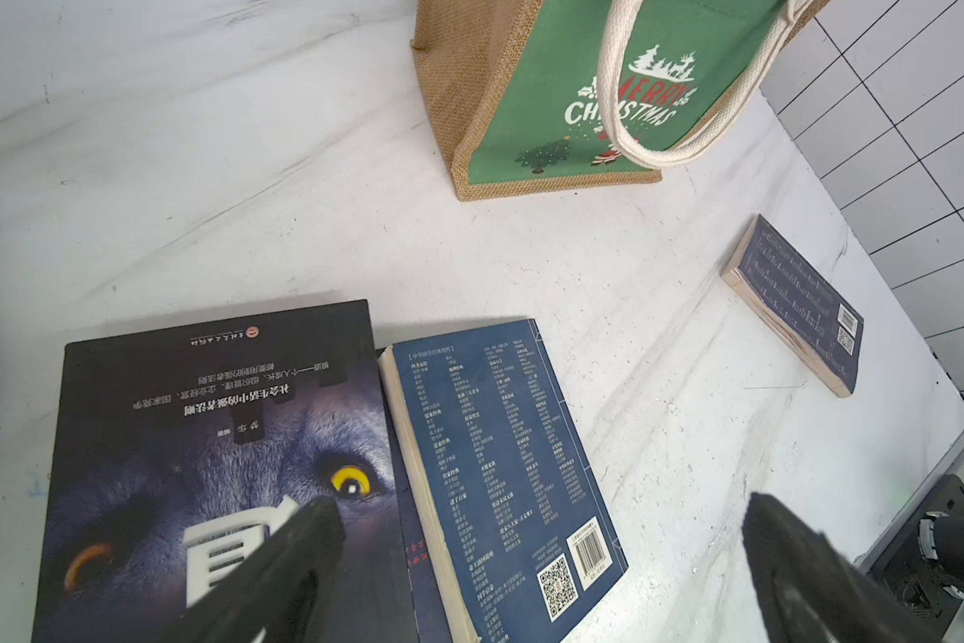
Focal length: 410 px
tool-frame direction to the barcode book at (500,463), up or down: Down.
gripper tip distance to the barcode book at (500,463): 17.4 centimetres.
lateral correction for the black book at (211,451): Left.
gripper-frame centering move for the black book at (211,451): Left: 16.4 centimetres, then down: 7.9 centimetres.
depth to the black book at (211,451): 20.9 centimetres.
